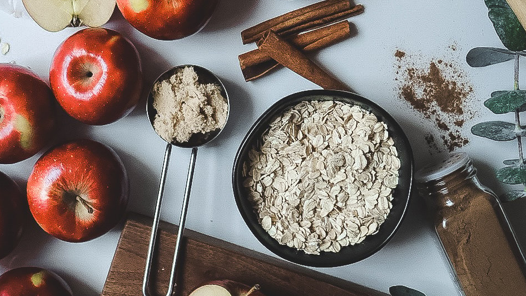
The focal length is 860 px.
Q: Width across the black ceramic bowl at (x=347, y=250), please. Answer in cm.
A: About 12.5 cm.
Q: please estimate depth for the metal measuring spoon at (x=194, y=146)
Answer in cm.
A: About 63.2 cm.
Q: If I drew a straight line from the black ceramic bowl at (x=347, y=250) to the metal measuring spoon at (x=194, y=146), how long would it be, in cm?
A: About 13.2 cm.
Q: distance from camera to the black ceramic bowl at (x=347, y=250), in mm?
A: About 611 mm.
